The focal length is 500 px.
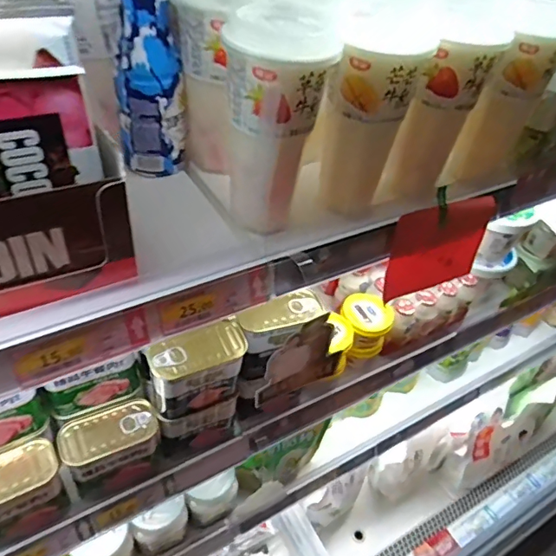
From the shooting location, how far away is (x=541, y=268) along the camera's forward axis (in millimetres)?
857

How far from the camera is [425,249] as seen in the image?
0.528 meters

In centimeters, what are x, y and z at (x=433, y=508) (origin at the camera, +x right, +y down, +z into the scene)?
(37.3, 55.3, 120.2)

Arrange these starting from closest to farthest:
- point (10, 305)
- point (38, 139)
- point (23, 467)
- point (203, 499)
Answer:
1. point (38, 139)
2. point (10, 305)
3. point (23, 467)
4. point (203, 499)

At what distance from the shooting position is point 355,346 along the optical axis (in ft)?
2.273

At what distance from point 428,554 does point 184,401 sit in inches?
35.92

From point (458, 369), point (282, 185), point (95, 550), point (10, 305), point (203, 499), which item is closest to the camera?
point (10, 305)

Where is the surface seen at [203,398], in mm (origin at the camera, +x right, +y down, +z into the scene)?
(-81, 132, 546)

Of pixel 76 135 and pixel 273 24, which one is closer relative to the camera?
pixel 76 135

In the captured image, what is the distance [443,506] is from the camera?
121.2 cm

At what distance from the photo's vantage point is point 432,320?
73.8 centimetres

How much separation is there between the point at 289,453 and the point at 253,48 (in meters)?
0.687

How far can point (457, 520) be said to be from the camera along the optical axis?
1.206m

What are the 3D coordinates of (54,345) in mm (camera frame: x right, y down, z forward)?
(-160, 49, 359)

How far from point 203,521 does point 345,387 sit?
33.4 cm

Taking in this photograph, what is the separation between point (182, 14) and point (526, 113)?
0.354 m

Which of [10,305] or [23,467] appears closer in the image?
[10,305]

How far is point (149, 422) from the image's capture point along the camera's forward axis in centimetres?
54.4

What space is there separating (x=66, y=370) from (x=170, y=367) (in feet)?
0.448

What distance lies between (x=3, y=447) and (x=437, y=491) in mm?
1072

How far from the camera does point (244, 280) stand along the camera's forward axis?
42.3 cm

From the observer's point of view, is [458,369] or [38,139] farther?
[458,369]

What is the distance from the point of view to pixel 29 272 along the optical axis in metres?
0.346
